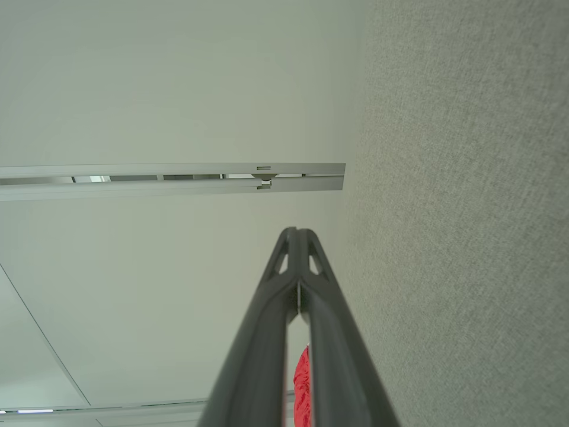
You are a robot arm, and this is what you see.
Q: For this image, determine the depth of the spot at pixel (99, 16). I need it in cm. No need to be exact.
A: 48
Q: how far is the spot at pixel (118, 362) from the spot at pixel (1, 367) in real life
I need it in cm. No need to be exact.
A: 34
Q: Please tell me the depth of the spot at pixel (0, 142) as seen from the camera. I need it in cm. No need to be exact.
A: 55
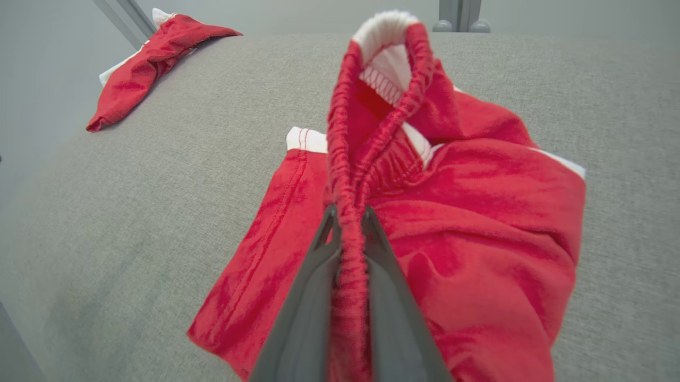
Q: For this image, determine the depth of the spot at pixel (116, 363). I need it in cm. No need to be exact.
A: 19
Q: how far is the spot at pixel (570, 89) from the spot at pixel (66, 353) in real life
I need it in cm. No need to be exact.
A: 47
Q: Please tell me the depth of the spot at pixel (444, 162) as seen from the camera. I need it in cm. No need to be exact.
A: 13
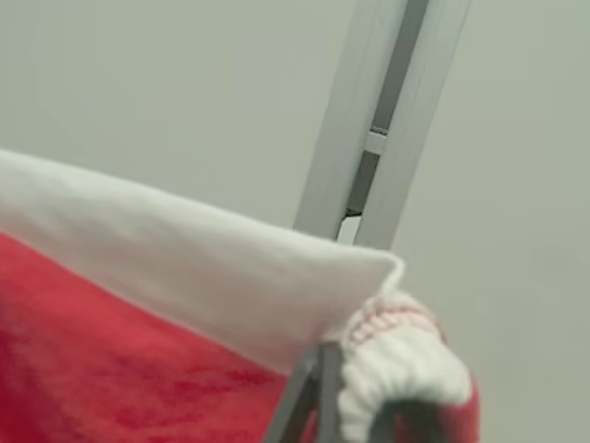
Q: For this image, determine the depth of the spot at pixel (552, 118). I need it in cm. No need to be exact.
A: 43
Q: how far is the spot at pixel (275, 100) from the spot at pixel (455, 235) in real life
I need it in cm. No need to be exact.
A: 14
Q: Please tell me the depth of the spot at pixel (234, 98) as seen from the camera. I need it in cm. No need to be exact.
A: 48
